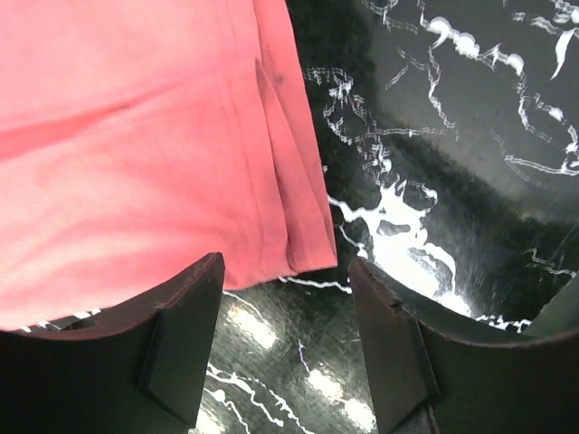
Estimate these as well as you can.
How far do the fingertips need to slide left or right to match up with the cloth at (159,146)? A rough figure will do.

71 millimeters to the left.

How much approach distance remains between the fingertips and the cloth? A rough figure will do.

74 millimeters.

